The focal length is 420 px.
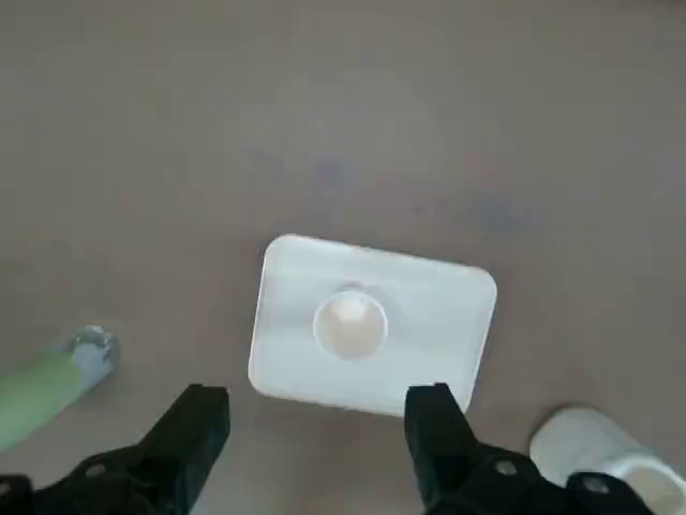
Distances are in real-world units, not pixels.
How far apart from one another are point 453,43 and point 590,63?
6.57 inches

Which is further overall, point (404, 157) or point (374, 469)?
point (374, 469)

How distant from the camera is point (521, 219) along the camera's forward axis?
0.53m

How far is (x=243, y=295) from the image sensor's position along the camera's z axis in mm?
540

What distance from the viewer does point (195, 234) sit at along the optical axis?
1.725 feet

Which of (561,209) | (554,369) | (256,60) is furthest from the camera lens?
(554,369)

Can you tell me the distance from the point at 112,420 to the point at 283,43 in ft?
1.79

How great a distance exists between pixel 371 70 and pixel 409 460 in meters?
0.52

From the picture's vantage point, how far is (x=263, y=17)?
1.582 feet

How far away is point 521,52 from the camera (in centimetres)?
49.1

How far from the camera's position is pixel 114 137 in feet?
1.65

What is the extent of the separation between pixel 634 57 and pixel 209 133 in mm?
520

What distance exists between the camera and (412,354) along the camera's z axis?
1.809 ft

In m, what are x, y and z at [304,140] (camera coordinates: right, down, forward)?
(-0.051, -0.149, 0.507)

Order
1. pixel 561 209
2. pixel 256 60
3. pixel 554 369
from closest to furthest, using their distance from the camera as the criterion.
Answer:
1. pixel 256 60
2. pixel 561 209
3. pixel 554 369

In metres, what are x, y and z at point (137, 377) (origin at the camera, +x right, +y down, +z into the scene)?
(-0.283, 0.156, 0.559)

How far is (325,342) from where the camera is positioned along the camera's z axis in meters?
0.55

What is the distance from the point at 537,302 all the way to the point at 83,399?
24.77 inches

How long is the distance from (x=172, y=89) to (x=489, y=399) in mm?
573

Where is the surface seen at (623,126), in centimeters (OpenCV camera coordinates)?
(34.2, -16.8, 50.7)

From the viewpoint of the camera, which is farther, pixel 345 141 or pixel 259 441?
pixel 259 441

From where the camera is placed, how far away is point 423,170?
20.27 inches

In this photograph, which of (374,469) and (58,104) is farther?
(374,469)
